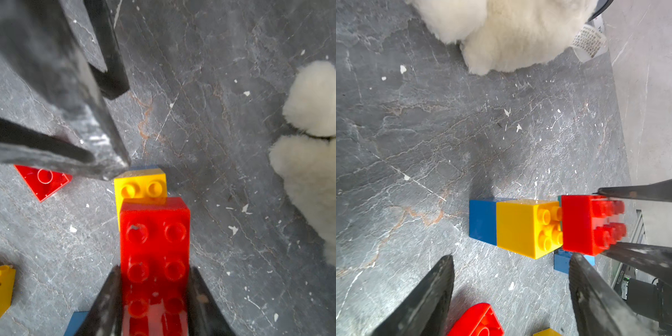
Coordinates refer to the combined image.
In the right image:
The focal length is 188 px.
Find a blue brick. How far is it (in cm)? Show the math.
Position in the image: (482, 221)
Edges: (477, 239), (492, 198)
Size in the image = sqrt((492 - 477)**2 + (239 - 198)**2) = 44 px
Actual size ~ 3.8 cm
Depth = focal length * actual size / size in the image = 188 * 3.8 / 44 = 16.2 cm
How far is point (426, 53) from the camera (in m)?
0.161
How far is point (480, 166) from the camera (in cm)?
19.0
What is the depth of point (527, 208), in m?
0.127
